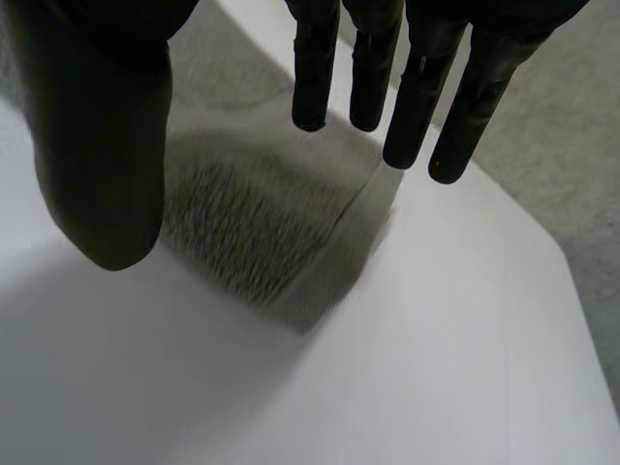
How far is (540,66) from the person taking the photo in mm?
516

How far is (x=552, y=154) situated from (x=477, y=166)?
4.06 inches

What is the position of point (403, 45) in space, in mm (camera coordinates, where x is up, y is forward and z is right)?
(279, 573, 146)

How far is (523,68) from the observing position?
20.56 inches

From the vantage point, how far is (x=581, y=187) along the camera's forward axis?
550 millimetres

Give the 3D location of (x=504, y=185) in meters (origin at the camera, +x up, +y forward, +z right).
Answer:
(0.068, 0.592, 0.308)

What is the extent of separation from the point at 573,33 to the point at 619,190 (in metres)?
0.225

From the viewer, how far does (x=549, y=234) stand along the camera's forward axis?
591 mm

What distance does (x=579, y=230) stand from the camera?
57.3cm

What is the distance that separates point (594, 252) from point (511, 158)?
0.632 feet

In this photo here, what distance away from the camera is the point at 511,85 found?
1.766 ft

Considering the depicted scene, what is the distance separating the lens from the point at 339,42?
1.942ft

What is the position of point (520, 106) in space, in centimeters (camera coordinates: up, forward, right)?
(17.7, 54.2, 30.7)

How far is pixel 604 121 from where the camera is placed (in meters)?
0.509

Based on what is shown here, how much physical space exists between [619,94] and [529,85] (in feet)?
0.346

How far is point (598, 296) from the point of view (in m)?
0.598

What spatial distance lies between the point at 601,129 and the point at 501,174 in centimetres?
13.4

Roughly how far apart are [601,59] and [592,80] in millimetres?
26
